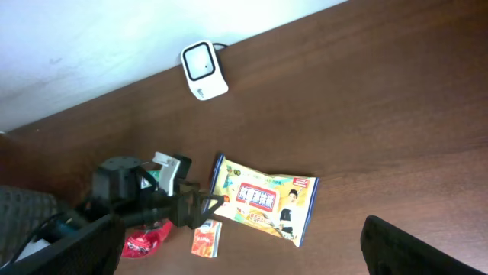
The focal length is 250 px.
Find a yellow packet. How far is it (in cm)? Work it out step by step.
Pixel: (270, 199)
Edges: (211, 188), (311, 213)
Span in the image = sqrt((311 - 211)^2 + (213 - 188)^2) = 103 px
Physical span ≈ 22.8 cm
Distance from the camera = focal length * physical span / span in the image = 250 * 22.8 / 103 = 55.3 cm
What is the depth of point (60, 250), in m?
0.07
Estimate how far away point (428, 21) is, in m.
0.54
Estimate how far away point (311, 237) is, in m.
0.49
